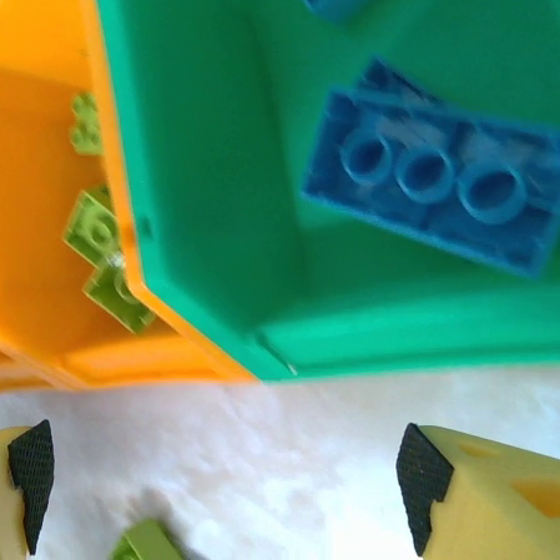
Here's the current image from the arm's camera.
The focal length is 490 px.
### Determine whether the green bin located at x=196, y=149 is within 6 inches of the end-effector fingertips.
yep

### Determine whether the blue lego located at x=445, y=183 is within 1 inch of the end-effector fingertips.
nope

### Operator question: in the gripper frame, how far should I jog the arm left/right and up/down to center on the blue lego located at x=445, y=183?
right 2.1 inches and up 1.5 inches

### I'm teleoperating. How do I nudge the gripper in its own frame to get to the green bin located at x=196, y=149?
left 0.3 inches, up 1.5 inches and forward 3.6 inches

